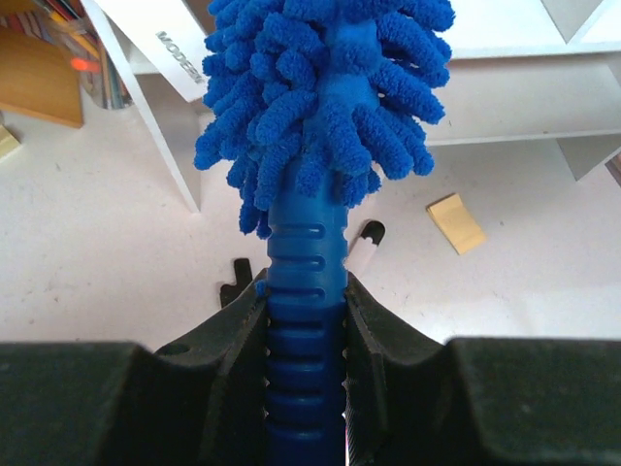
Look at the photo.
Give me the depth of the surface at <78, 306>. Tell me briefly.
The surface at <78, 306> is at a depth of 46.0 cm.
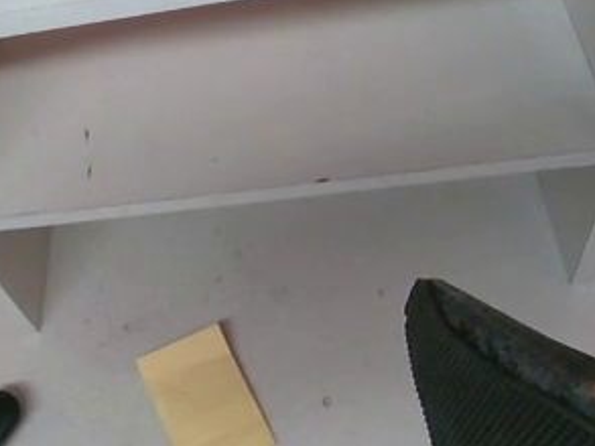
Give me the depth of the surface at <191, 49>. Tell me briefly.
The surface at <191, 49> is at a depth of 42.6 cm.
